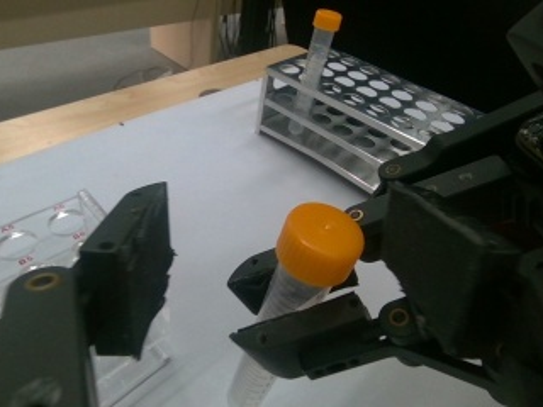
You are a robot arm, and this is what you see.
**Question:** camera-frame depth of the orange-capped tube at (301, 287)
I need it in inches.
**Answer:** 3.8 inches.

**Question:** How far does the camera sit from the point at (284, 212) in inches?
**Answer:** 12.2 inches.

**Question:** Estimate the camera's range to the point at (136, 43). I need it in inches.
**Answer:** 87.3 inches.

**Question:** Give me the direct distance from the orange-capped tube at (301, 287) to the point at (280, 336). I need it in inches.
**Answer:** 0.6 inches.

